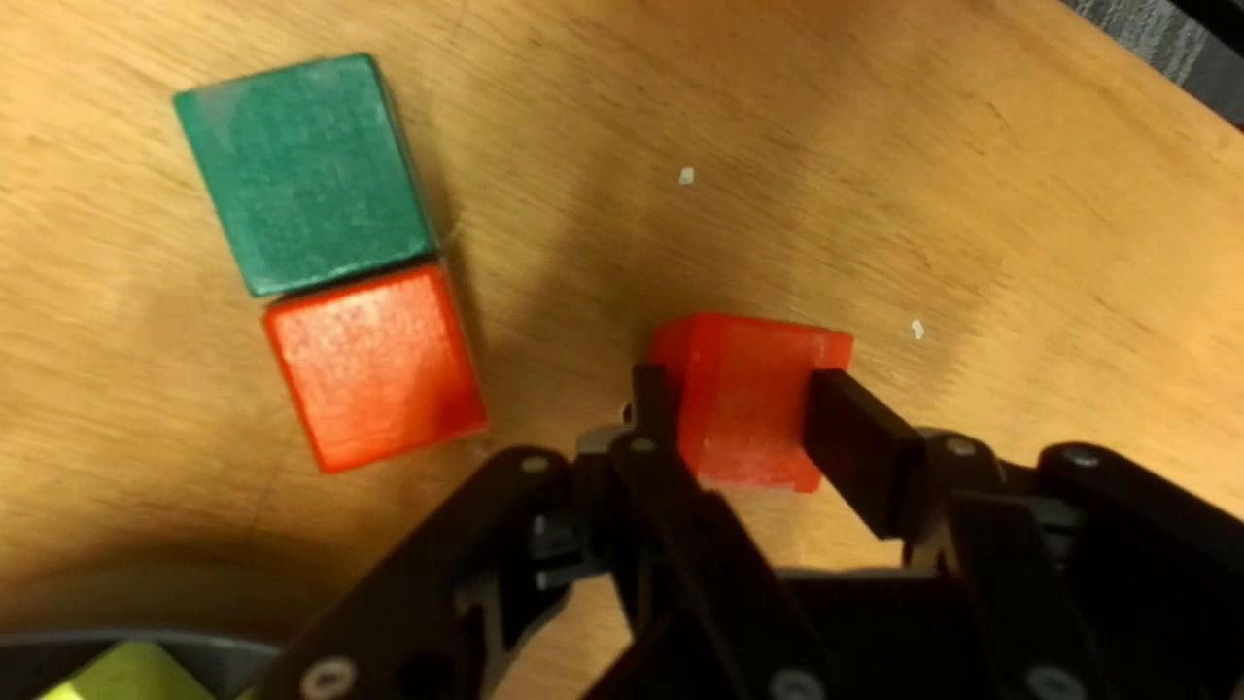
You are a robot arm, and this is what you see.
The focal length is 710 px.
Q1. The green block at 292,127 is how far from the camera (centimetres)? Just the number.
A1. 13.6

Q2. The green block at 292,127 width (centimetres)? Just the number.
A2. 3.7

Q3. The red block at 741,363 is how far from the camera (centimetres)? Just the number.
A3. 15.8

